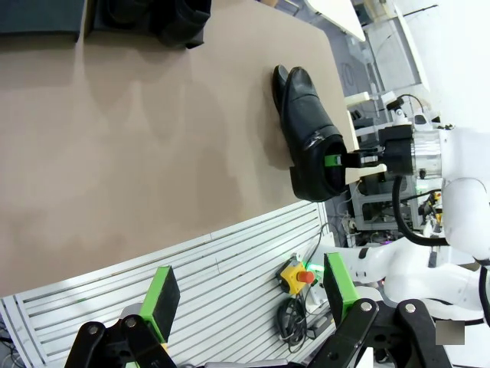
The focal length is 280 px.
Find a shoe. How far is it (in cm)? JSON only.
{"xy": [311, 136], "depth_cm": 48.2}
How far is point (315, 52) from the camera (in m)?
0.866
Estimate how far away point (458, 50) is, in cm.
247.9
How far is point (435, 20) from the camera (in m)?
2.602
